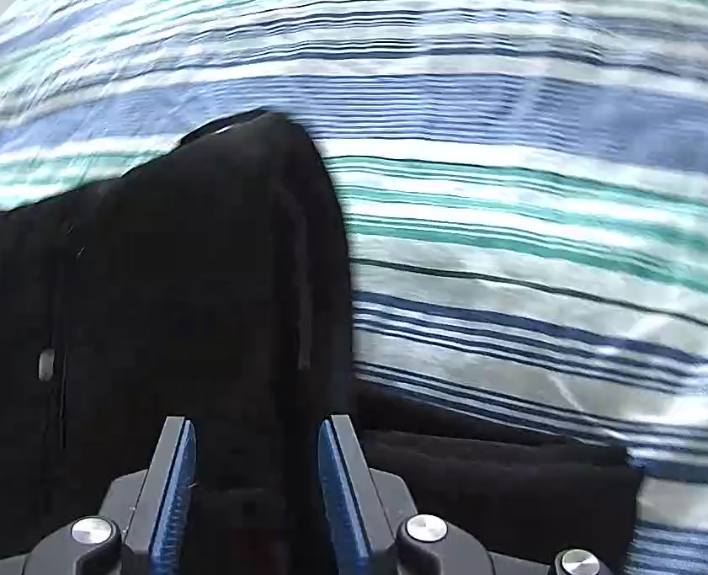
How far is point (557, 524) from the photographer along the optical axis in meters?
0.137

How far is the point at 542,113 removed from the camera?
241 millimetres

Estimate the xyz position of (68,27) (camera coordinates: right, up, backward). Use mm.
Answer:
(-352, 345, -535)

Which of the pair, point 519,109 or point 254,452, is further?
point 519,109

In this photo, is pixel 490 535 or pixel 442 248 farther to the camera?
pixel 442 248

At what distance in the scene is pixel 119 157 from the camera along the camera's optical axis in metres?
0.336

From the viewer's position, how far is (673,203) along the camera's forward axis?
19.3 cm

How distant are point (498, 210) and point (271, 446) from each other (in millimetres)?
135

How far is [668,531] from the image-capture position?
5.28 inches

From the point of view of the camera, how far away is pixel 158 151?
322 millimetres

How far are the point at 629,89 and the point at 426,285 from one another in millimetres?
158

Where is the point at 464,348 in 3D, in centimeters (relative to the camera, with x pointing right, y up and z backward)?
(4.2, -2.2, -19.0)

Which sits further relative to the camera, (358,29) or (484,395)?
(358,29)

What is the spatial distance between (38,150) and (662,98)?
487 millimetres

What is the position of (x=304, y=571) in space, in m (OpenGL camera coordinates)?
(-0.013, -0.093, -0.152)

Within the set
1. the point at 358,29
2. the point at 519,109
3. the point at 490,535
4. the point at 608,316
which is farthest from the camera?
the point at 358,29

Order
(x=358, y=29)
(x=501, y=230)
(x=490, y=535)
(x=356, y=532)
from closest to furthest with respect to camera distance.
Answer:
(x=356, y=532) < (x=490, y=535) < (x=501, y=230) < (x=358, y=29)

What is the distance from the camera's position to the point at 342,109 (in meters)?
0.287

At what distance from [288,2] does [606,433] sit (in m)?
0.356

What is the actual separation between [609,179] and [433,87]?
4.47 inches

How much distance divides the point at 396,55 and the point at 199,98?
14.1cm

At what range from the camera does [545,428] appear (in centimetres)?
16.6

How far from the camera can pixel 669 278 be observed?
17.7 centimetres
